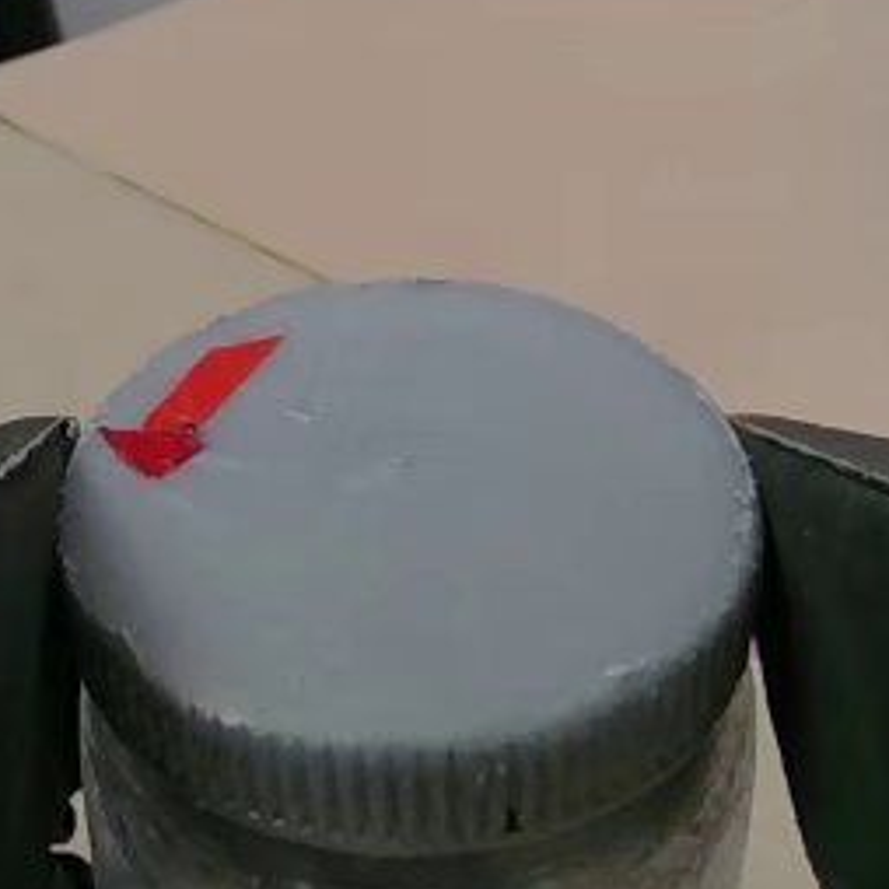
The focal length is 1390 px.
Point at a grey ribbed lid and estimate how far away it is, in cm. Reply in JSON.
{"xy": [411, 516], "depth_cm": 8.8}
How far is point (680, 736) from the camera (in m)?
0.080
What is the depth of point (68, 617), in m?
0.089
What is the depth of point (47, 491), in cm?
9.1
